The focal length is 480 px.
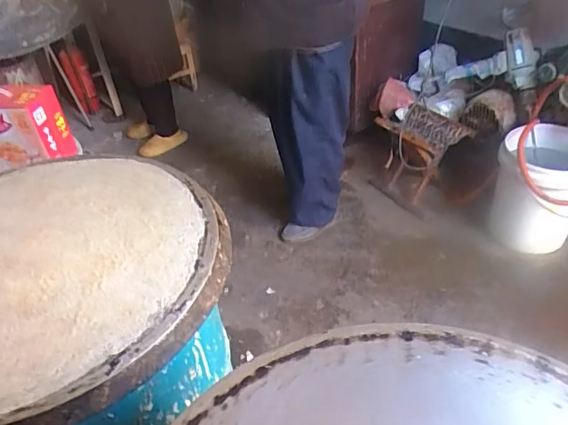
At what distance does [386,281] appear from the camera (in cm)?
172.8

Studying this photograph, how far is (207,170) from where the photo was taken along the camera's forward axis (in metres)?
2.638

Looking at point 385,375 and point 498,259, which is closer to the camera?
point 385,375

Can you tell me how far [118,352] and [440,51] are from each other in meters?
1.823

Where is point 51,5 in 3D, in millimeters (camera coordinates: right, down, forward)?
(-1086, -964, 2305)

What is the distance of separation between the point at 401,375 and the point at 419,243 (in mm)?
1309

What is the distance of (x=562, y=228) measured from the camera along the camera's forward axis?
166.3 centimetres

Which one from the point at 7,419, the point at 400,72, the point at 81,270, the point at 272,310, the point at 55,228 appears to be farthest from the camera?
the point at 400,72

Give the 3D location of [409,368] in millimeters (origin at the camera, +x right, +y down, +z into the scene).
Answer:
(153, 191, 584)

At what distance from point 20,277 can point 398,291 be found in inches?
47.34

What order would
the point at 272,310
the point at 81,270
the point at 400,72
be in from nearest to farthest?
the point at 81,270, the point at 272,310, the point at 400,72

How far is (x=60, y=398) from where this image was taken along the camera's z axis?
610mm

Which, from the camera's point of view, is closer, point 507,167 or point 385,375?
point 385,375

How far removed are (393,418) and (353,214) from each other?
1.467 meters

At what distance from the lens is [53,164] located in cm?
106.3

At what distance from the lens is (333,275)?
5.725 feet

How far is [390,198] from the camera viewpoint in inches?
79.41

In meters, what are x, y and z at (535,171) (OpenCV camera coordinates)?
(0.792, -0.128, 1.529)

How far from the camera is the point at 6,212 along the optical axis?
91.1cm

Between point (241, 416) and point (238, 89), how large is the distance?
224.1 centimetres

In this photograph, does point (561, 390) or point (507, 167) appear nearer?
point (561, 390)

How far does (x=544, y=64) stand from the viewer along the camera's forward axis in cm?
163.9

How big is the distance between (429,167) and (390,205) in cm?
21.6
